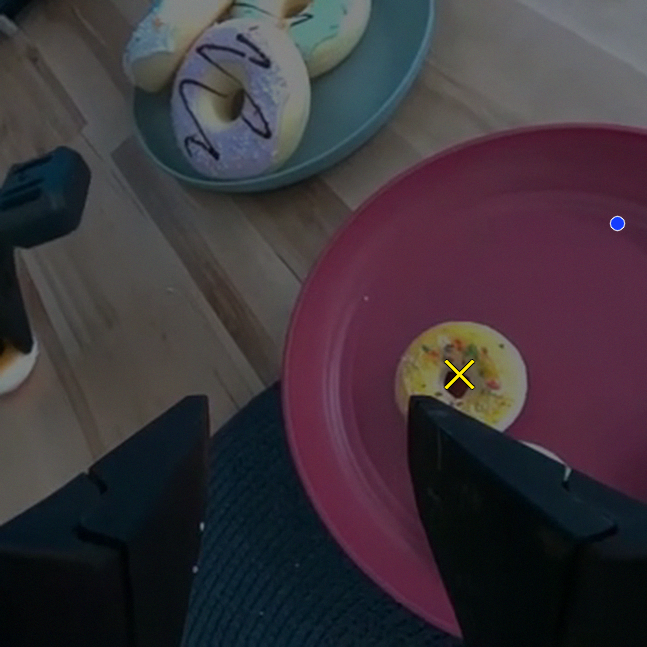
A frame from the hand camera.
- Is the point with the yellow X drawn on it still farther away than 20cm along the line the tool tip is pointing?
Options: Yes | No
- No
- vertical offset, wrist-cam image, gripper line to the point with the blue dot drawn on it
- up 0.6cm
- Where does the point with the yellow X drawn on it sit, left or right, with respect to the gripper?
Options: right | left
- right
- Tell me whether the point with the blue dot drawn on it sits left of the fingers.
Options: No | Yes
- No
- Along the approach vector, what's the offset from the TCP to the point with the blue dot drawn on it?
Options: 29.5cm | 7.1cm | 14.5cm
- 14.5cm
